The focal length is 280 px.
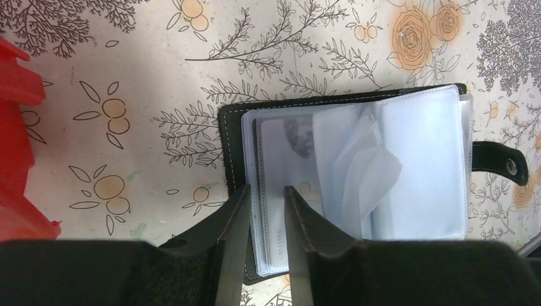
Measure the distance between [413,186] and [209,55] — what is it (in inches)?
5.27

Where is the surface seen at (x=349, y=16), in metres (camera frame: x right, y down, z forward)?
(0.049, -0.088, 0.171)

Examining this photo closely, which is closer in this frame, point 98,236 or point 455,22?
point 98,236

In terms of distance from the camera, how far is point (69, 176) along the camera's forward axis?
0.121 meters

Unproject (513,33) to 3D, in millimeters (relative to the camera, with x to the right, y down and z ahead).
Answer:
(219, -111, 246)

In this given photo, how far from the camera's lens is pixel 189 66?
136 millimetres

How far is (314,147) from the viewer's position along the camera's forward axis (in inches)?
6.05

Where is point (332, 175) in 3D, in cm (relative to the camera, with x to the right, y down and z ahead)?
(3.5, 1.1, 15.7)

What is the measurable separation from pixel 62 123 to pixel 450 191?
20.7 cm

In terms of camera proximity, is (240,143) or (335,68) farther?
(335,68)

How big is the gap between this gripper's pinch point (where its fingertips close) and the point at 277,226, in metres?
0.023

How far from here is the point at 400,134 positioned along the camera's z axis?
6.07 inches

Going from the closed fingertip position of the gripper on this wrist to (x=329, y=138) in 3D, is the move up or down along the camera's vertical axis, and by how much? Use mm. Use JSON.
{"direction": "up", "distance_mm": 29}

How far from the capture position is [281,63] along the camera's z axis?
0.512ft

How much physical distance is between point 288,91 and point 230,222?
0.094m

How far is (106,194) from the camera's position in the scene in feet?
0.419

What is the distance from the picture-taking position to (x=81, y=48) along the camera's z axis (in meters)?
0.117

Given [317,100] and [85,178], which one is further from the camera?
[317,100]

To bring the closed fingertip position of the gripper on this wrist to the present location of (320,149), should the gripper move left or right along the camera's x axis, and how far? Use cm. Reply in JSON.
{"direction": "right", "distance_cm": 2.9}

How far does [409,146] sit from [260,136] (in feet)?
0.280

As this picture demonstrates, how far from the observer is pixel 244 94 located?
5.88 inches

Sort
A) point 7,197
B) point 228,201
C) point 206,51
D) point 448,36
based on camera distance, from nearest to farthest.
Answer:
point 7,197
point 228,201
point 206,51
point 448,36

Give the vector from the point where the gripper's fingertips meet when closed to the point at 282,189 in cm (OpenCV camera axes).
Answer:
(0.8, 0.0, 0.4)

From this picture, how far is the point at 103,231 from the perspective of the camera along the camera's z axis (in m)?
0.129

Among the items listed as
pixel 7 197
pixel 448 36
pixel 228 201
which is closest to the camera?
pixel 7 197

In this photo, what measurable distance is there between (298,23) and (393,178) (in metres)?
0.102

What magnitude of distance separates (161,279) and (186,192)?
0.108 meters
